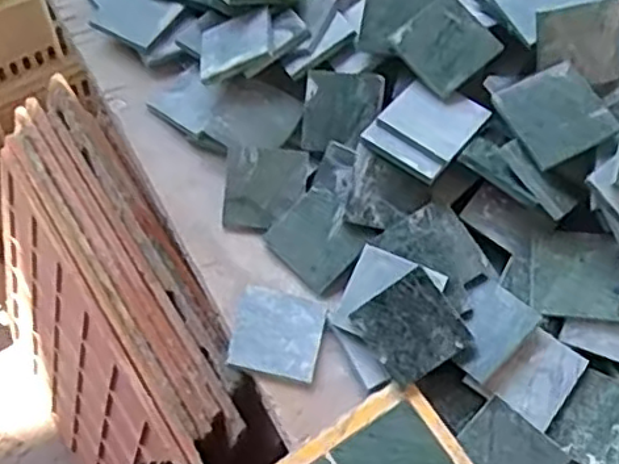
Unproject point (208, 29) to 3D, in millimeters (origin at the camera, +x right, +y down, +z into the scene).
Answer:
(-67, -133, 486)

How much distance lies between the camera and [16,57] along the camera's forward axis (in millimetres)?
818

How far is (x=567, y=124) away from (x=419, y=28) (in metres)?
0.101

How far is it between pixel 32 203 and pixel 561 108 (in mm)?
427

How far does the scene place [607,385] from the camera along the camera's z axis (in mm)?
391

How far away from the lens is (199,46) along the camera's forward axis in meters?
0.477

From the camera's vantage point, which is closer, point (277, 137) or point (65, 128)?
point (277, 137)

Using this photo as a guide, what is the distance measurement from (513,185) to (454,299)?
69mm

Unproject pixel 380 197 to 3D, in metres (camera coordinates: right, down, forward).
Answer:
(0.041, -0.020, 0.425)

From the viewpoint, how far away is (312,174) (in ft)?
1.474

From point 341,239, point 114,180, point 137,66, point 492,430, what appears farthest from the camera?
point 114,180

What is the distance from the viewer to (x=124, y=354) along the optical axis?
1.848 feet

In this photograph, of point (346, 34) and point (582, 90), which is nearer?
point (582, 90)

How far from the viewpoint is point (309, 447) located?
384 mm

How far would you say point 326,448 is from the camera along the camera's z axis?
38.3 centimetres

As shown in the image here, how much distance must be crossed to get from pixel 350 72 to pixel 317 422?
0.683 ft

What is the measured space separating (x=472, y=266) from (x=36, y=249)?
0.402m

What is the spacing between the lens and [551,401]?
38.9 cm

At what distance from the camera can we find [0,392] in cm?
83.4

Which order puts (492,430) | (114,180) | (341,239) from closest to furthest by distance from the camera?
(492,430), (341,239), (114,180)

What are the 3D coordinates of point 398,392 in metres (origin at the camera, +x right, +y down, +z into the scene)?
(0.048, 0.086, 0.392)

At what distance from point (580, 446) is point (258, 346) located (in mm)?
178

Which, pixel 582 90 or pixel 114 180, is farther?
pixel 114 180
